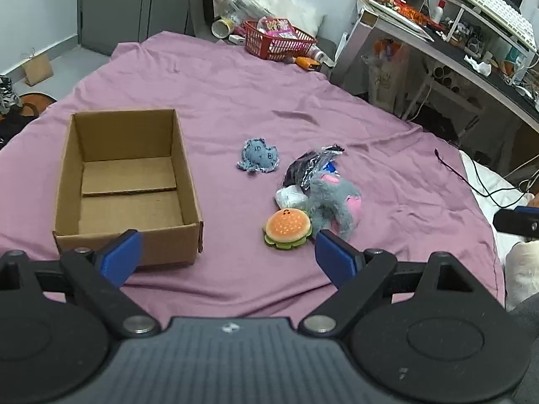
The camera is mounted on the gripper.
To bring the red basket @ (261, 45) to the cardboard box @ (125, 176), is the motion to the right or to the left in the image?

left

If someone dragged the grey fluffy toy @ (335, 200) to the red basket @ (261, 45), would that drag bring the object closer to the camera or farther from it?

farther

If the red basket @ (261, 45) were pushed to the burger plush, would it move closer to the viewer or farther from the viewer?

closer

In the wrist camera image, does the burger plush need to be moved right or left to be at the cardboard box @ (125, 176)?

left

